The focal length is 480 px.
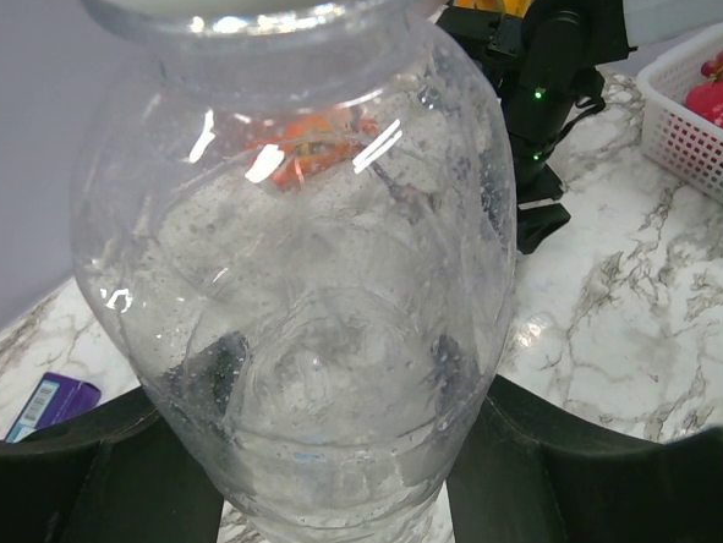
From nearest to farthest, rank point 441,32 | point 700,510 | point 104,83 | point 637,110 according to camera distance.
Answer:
1. point 700,510
2. point 441,32
3. point 104,83
4. point 637,110

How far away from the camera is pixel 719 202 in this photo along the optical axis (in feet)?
1.893

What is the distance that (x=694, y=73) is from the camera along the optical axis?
60.8 cm

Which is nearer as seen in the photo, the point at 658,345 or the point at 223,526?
the point at 223,526

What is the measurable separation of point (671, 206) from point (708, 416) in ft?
0.857

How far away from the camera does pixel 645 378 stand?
0.473m

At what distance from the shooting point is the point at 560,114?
0.383 meters

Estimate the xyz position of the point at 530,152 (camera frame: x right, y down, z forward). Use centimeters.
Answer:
(14.4, -10.2, 41.2)

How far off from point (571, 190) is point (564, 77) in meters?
0.302

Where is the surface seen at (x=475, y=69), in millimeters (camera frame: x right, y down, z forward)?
(92, -164, 390)

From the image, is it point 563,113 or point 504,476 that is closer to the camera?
point 504,476

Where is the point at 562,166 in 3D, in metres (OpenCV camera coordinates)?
(0.266, -0.138, 0.637)

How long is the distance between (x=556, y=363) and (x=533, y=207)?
6.42 inches

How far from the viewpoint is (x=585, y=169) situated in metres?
0.630

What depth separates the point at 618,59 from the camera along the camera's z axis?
0.322 m

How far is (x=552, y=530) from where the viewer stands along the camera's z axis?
0.060m

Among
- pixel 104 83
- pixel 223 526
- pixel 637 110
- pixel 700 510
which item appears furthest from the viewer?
pixel 637 110

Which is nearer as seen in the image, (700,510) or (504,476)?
(700,510)

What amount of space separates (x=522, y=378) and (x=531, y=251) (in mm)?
136

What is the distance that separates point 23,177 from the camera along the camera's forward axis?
20.23 inches

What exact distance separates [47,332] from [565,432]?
0.650m

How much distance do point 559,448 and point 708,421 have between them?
1.649 ft

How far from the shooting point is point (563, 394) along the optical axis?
18.62 inches
